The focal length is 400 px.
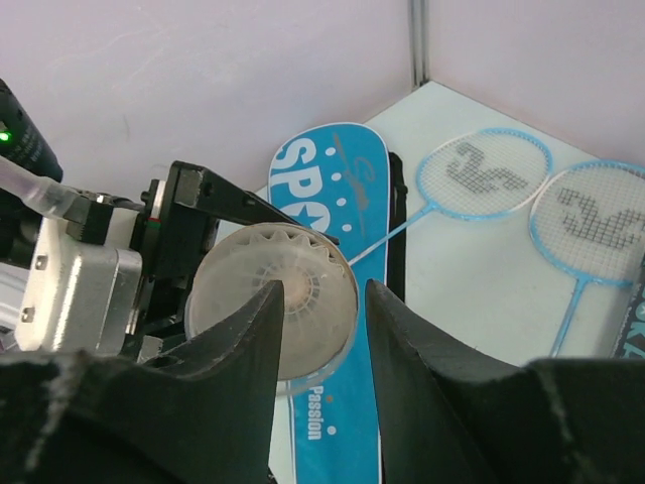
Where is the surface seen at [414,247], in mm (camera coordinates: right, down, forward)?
(140, 5, 632)

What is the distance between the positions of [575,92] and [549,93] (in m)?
0.047

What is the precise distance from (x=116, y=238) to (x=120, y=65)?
0.525 metres

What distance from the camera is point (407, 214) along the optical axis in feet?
2.209

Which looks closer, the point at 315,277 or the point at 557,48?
the point at 315,277

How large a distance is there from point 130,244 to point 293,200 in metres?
0.546

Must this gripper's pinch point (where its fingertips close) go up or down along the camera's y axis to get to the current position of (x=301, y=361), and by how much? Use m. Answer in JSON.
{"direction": "down", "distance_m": 0.029}

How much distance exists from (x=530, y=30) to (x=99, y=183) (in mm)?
772

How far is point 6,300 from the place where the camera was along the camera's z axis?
423 mm

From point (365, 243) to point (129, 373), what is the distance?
2.003ft

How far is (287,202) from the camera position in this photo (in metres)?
0.737

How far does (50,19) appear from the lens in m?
0.513

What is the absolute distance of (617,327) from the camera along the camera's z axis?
49.4cm

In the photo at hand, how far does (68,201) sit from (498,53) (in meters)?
0.780

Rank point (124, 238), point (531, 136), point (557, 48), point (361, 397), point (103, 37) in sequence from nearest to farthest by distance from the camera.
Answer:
point (124, 238) → point (361, 397) → point (103, 37) → point (557, 48) → point (531, 136)

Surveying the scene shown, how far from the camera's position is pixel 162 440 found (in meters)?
0.049

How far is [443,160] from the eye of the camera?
72.3 cm

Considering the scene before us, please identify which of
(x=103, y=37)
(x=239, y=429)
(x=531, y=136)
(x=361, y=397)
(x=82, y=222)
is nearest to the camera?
(x=239, y=429)

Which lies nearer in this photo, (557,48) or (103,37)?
(103,37)

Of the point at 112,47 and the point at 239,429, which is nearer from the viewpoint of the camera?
the point at 239,429

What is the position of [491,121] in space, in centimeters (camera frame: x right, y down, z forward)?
(32.2, -24.1, 76.8)

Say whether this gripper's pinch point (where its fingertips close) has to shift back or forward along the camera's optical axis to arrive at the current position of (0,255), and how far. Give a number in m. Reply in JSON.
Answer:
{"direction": "forward", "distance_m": 0.058}

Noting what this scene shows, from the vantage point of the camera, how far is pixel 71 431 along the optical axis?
32 mm

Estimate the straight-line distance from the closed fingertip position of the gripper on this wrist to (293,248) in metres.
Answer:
0.024

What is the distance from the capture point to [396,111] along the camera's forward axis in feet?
2.799

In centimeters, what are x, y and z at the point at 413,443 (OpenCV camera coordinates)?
(1.5, 3.4, 6.7)

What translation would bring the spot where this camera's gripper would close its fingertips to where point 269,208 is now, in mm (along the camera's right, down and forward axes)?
(-34, -39, 93)
